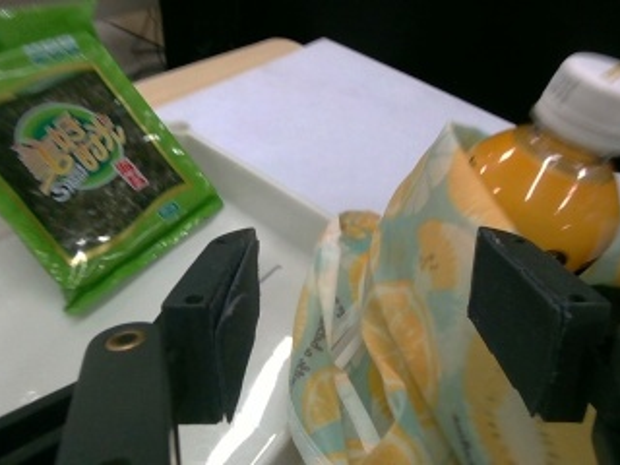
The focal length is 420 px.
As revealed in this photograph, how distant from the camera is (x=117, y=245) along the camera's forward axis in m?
0.232

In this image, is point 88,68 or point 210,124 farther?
point 210,124

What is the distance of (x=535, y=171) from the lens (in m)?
0.130

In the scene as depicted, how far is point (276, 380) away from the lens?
21.0 centimetres

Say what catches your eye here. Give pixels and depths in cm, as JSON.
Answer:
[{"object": "juice bottle", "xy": [557, 163], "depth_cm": 12.8}]

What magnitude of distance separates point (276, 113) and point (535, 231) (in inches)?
12.05

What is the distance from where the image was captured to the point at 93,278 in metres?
0.221

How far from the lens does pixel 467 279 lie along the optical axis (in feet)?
0.335

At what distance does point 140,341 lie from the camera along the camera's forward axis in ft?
0.223

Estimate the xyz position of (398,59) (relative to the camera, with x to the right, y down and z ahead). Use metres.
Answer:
(0.264, -0.517, 1.242)

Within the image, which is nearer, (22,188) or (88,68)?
(22,188)

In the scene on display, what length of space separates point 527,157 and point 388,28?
1.234 metres

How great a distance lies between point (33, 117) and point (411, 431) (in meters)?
0.240

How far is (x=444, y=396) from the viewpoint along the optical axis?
0.122m

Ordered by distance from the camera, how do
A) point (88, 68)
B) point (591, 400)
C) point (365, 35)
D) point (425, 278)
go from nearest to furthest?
point (591, 400)
point (425, 278)
point (88, 68)
point (365, 35)

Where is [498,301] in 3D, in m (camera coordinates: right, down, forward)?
(0.038, 0.014, 0.084)

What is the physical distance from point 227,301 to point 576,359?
0.200 ft

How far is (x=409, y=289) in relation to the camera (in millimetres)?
142
